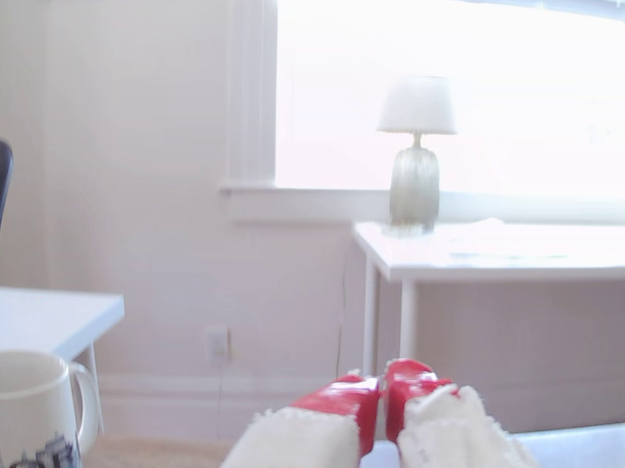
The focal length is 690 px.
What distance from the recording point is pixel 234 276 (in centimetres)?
196.8

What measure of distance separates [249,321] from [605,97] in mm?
1307

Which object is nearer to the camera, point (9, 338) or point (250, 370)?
point (9, 338)

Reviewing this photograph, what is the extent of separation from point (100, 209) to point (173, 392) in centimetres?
60.3

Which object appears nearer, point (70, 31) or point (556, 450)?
point (556, 450)

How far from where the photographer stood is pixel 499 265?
1.371 m

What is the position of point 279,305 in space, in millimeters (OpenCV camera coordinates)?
(-96, 208, 1985)

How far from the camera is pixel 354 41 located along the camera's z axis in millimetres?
1910

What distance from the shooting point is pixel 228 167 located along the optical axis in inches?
75.83

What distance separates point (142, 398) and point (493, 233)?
115.8cm

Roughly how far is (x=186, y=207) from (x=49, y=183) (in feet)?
1.418

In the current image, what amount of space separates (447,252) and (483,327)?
666 mm

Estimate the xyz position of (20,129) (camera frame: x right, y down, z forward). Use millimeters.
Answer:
(-886, -322, 1882)

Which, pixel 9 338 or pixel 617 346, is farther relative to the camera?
pixel 617 346

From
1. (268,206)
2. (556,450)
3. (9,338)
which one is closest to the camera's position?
(556,450)

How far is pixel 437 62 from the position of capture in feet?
6.314

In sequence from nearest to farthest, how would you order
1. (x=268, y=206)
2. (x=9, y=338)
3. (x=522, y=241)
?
(x=9, y=338), (x=522, y=241), (x=268, y=206)

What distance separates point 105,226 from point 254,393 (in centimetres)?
67.2

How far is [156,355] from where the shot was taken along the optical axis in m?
2.000

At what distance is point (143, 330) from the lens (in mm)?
1986

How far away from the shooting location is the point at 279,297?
6.498ft

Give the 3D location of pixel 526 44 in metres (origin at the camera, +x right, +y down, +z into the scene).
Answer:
(0.646, -0.582, 1.920)

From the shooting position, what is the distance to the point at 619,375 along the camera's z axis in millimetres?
2103
